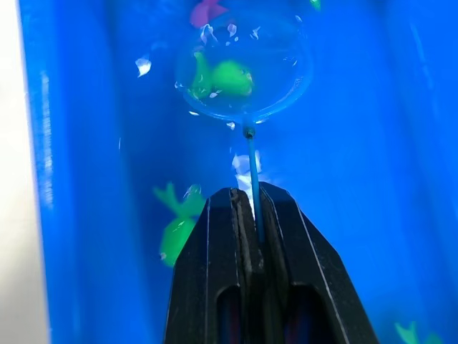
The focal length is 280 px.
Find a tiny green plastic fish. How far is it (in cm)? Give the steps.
Position in the image: (230, 78)
Opposite edges: (195, 74), (251, 80)
Size in the image = √((251 - 195)² + (80 - 74)²) = 56 px
Real size ≈ 2.9 cm
Depth = focal length × real size / size in the image = 280 × 2.9 / 56 = 14.5 cm
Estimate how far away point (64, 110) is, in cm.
8.9
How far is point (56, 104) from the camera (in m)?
0.09
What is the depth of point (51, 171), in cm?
8.4
